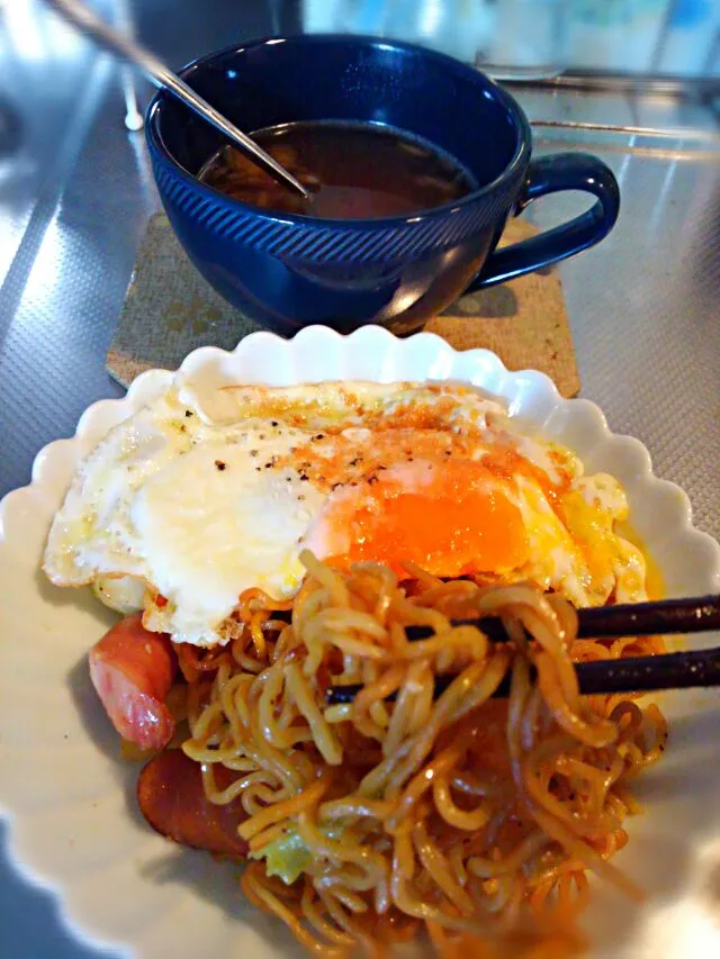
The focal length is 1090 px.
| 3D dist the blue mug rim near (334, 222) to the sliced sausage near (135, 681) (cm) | 12.6 |
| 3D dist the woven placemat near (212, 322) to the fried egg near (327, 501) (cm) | 10.3 |
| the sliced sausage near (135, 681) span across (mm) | 19 |
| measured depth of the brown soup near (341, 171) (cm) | 33.3 |
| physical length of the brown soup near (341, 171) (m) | 0.081 |
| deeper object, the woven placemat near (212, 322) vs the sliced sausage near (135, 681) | woven placemat |
